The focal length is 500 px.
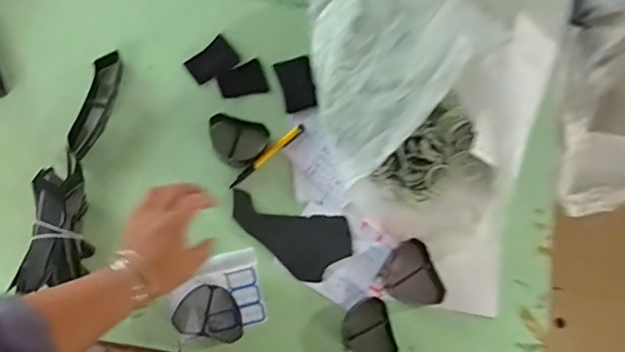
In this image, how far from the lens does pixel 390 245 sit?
70.3cm

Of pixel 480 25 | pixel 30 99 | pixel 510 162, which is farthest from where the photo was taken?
pixel 510 162

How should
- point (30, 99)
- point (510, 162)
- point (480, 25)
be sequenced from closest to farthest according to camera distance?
1. point (480, 25)
2. point (30, 99)
3. point (510, 162)

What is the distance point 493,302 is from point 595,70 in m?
0.422

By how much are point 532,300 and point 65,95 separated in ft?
2.279

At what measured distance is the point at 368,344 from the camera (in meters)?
0.656

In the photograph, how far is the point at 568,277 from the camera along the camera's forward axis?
1641 mm

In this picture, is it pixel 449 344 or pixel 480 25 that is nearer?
pixel 480 25

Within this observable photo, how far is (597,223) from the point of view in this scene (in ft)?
5.489

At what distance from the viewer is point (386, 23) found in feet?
2.161

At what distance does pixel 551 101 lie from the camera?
0.797m

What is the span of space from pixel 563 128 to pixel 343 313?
1.422 ft

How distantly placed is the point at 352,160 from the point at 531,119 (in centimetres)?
28.2

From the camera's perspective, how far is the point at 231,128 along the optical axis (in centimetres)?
69.4

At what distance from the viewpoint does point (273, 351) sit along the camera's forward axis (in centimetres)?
64.8

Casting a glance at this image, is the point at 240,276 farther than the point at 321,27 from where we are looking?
No

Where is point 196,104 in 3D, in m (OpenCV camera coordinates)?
(-0.169, -0.102, 0.706)

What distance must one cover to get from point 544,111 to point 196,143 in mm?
495

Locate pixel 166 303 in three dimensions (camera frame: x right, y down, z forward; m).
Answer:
(-0.193, 0.168, 0.626)

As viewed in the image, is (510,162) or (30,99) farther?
(510,162)

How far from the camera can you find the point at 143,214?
1.699 feet

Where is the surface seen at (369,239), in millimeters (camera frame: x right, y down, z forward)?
(73, 88, 701)

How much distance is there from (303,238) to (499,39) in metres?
0.323
